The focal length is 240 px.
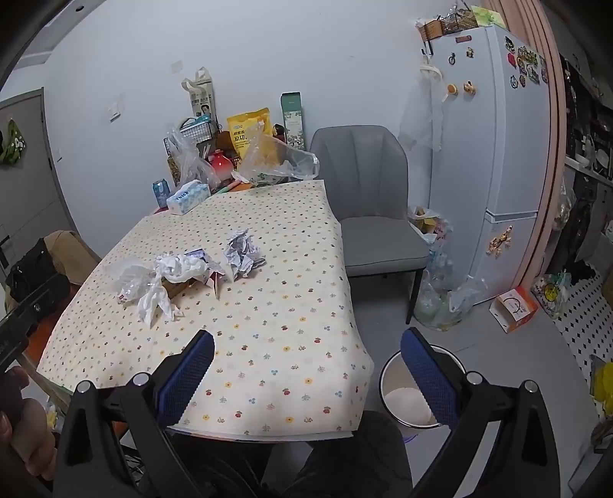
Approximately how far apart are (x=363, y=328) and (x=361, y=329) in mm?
12

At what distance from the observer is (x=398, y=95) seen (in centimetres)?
93.0

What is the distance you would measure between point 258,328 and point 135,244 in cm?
55.1

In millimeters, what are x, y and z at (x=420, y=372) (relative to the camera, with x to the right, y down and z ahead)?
(46, 45, 81)

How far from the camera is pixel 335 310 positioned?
0.302 metres

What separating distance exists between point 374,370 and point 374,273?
444 mm

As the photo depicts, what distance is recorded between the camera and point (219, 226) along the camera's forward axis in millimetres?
559

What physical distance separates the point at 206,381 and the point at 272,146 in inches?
26.14

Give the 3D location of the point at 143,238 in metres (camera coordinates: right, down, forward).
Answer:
(-0.497, -0.074, 0.593)

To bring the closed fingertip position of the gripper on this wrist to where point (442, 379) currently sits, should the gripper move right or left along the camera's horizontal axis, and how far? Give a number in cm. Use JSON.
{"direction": "right", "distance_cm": 4.6}

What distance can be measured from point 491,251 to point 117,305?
4.444ft

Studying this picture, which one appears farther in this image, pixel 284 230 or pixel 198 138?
pixel 198 138

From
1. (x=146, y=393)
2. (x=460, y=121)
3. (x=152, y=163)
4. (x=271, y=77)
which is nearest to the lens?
(x=146, y=393)

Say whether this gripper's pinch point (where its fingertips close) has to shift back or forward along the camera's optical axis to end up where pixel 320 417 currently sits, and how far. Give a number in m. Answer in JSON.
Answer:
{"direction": "forward", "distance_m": 0.061}

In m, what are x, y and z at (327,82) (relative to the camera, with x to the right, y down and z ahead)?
(0.104, -0.883, 0.901)

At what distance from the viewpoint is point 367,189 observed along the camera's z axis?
3.580 ft

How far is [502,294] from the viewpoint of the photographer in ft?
3.232

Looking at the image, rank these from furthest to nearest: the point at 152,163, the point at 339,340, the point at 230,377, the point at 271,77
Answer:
the point at 152,163 > the point at 271,77 > the point at 339,340 > the point at 230,377

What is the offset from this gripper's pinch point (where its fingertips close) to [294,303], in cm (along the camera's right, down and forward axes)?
(-1.8, 1.9, 19.2)

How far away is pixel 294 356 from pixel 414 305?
3.116ft

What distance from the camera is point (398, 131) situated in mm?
1053

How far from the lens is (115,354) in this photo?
0.845 feet

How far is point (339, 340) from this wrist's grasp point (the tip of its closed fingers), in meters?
0.150

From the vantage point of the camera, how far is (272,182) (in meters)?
0.720

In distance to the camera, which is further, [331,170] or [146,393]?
[331,170]

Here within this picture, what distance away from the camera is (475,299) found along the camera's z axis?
2.904ft
